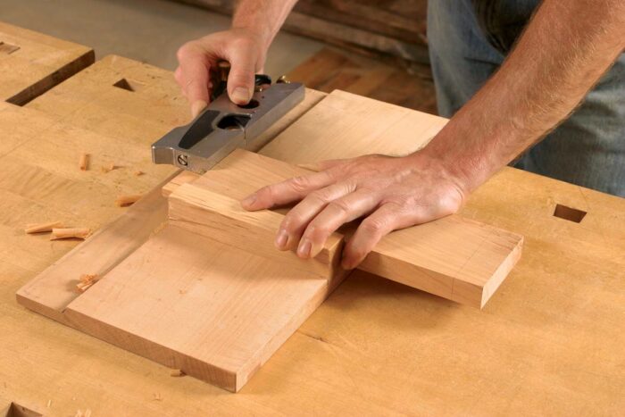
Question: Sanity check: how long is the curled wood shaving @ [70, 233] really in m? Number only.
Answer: 0.03

